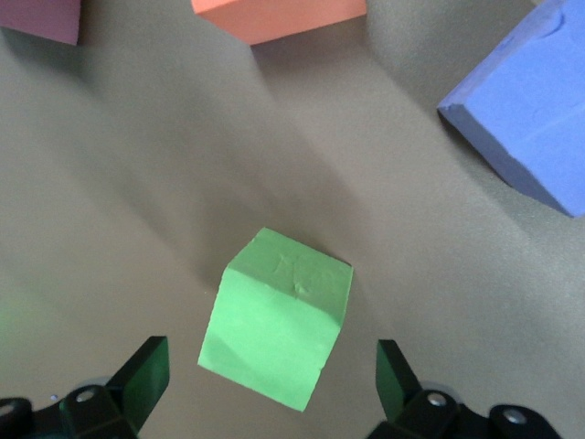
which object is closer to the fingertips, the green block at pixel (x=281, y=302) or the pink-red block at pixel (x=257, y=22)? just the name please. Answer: The green block.
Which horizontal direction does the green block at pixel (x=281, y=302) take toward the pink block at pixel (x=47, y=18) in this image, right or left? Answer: Left.
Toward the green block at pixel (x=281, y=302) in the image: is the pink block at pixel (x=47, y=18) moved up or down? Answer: Down.
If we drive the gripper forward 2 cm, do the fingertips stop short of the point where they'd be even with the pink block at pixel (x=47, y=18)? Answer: Yes.
